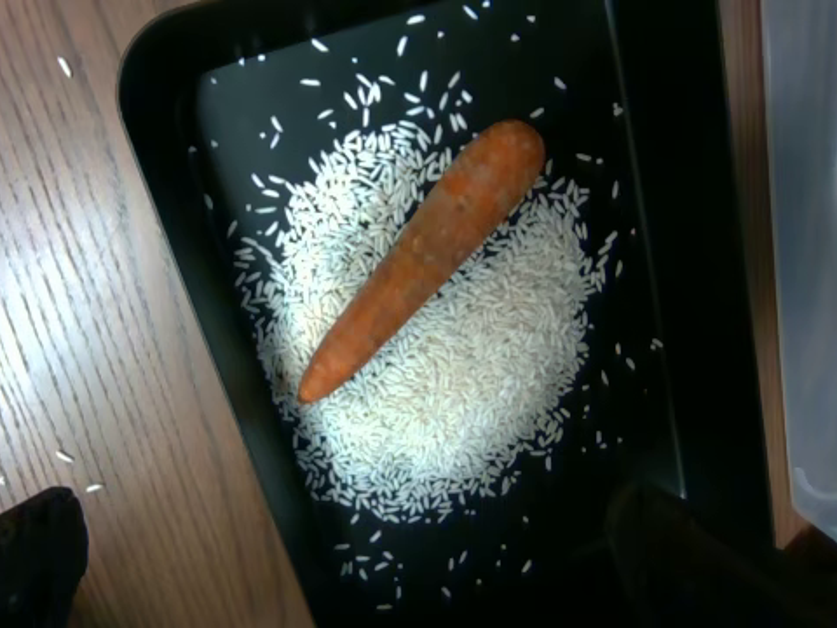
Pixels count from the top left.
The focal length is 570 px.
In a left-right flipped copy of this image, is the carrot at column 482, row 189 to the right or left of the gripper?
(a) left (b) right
(a)
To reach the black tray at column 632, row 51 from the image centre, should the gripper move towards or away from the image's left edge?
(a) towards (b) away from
(b)
